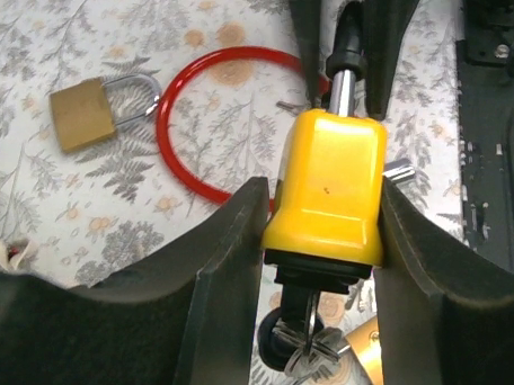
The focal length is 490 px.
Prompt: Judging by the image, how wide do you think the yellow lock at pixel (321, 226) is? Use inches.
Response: 0.9 inches

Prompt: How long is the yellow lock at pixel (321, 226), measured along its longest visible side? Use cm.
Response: 3.3 centimetres

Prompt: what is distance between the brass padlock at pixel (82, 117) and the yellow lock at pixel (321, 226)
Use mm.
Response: 414 millimetres

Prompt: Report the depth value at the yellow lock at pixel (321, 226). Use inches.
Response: 4.1 inches

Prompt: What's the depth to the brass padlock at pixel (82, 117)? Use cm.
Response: 45.0 centimetres

